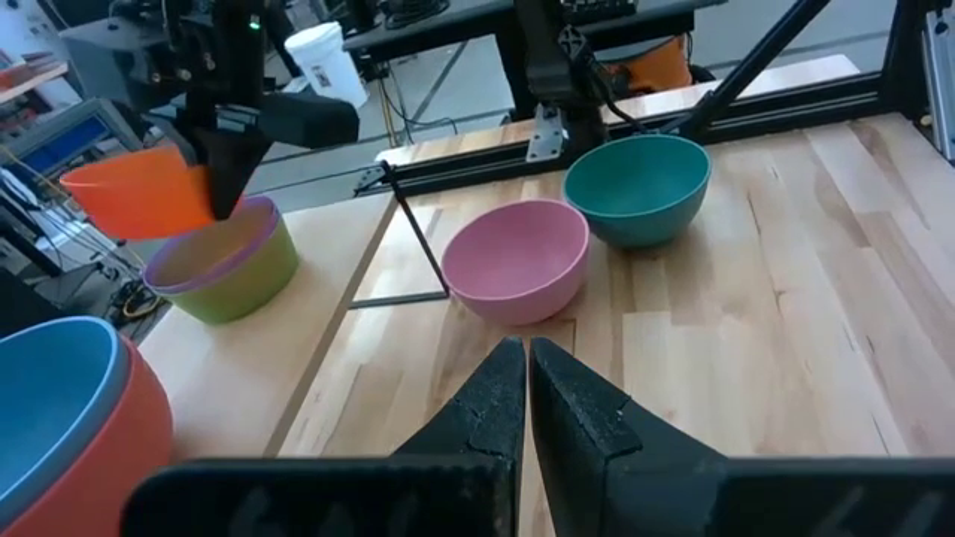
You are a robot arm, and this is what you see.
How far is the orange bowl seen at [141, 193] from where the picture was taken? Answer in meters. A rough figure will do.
It's roughly 0.31 meters from the lens.
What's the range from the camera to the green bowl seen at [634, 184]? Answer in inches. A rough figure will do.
Depth: 22 inches.
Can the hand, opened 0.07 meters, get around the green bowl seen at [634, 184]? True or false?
False.
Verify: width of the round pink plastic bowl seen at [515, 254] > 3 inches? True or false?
True.
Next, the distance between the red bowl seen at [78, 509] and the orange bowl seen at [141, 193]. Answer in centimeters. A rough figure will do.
Approximately 19 centimeters.
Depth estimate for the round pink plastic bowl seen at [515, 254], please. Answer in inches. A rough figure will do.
Close to 21 inches.
